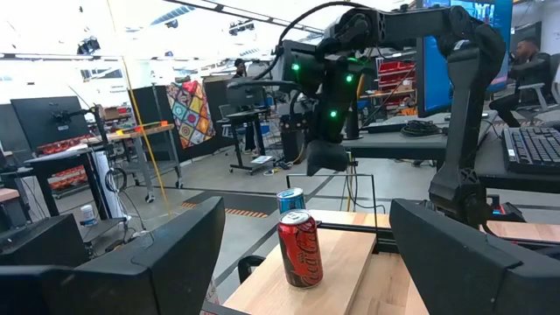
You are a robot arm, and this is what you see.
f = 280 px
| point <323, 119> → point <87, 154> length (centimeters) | 324 |
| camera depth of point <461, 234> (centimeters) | 7 |
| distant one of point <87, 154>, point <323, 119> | point <87, 154> |
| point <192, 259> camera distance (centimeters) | 8 |
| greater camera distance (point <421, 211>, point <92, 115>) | point <92, 115> |
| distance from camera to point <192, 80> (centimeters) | 553 |
